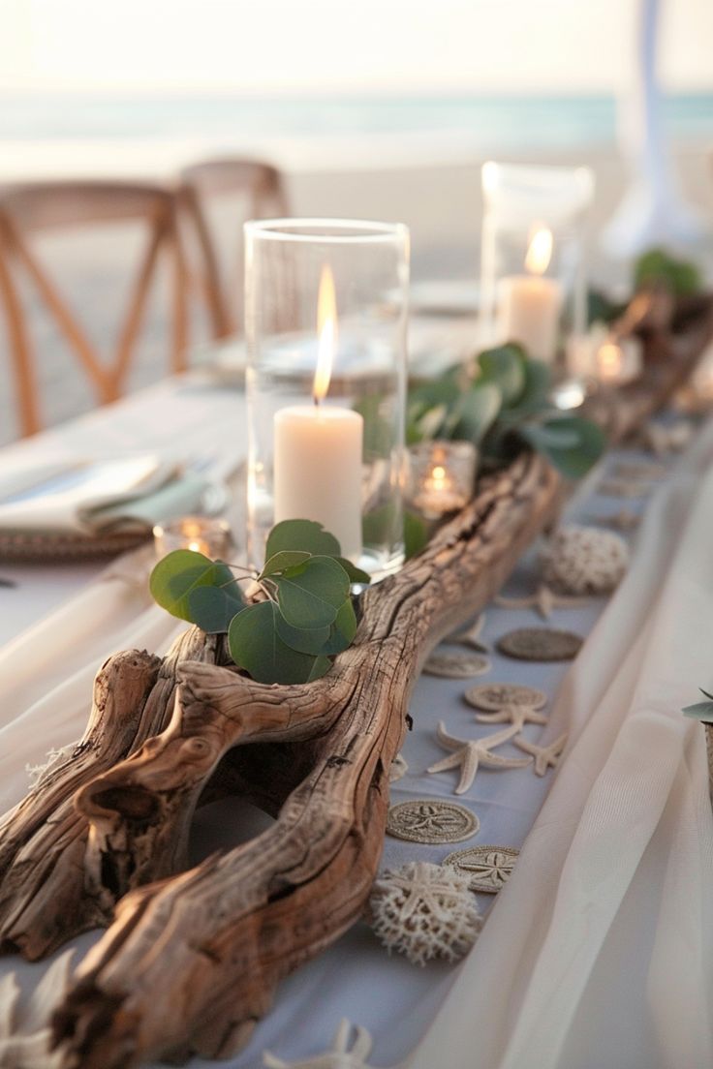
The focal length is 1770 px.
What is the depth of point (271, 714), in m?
0.865
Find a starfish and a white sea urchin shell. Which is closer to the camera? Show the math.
Starfish: at (475, 754), depth ≈ 98.9 cm
White sea urchin shell: at (424, 912), depth ≈ 83.9 cm
Comparison: 83.9 < 98.9
Closer to the camera: white sea urchin shell
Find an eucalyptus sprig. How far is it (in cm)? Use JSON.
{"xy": [285, 607], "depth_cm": 92.3}
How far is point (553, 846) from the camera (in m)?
0.896
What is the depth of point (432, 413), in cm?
131.6
